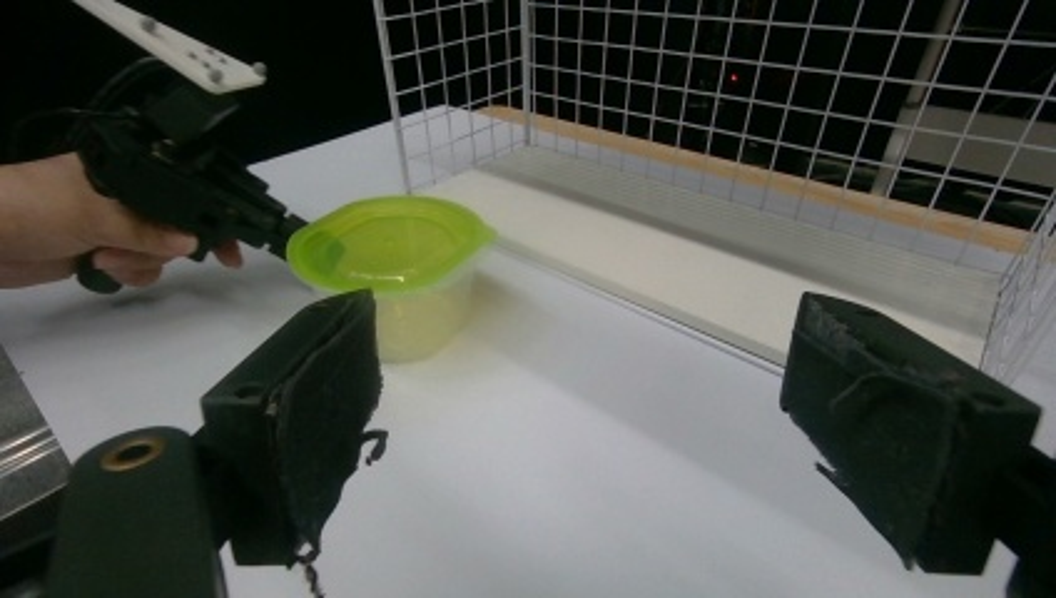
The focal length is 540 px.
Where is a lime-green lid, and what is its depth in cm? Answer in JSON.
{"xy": [387, 245], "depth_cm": 35.0}
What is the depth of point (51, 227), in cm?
28.0
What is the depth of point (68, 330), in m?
0.34
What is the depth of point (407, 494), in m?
0.24
